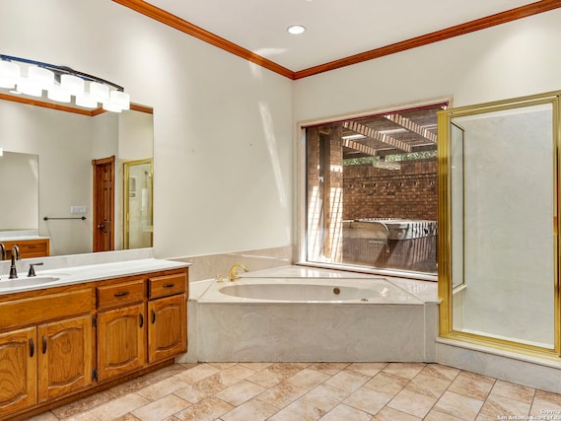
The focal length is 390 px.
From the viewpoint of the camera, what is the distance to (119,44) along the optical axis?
2888 millimetres

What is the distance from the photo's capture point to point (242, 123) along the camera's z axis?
12.9 ft

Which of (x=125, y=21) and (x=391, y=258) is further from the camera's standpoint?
(x=391, y=258)

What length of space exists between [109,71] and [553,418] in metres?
3.62

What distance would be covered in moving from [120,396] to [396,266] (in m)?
2.80

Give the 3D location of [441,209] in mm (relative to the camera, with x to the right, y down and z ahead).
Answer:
(1278, -8, 3128)

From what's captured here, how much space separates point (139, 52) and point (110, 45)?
9.2 inches

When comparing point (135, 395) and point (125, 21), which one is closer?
point (135, 395)

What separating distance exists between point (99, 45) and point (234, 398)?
2615mm

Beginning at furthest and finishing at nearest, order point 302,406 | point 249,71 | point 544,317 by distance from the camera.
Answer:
point 249,71 > point 544,317 > point 302,406

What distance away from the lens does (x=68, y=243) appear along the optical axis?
8.72 ft

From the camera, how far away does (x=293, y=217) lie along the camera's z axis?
458 centimetres

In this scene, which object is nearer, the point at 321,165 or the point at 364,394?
the point at 364,394

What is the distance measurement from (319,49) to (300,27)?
20.3 inches

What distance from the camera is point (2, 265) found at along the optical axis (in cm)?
234

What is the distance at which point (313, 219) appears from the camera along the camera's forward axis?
15.1ft

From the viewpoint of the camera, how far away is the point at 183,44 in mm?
3347

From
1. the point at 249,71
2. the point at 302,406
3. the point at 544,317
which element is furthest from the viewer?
the point at 249,71

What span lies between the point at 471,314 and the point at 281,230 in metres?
2.08

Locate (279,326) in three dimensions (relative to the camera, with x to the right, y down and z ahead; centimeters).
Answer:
(-1, 90, 300)

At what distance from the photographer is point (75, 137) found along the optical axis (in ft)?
8.94

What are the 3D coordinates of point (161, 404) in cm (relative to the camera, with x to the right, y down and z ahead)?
(-72, 117, 230)

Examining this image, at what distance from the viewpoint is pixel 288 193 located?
14.8ft
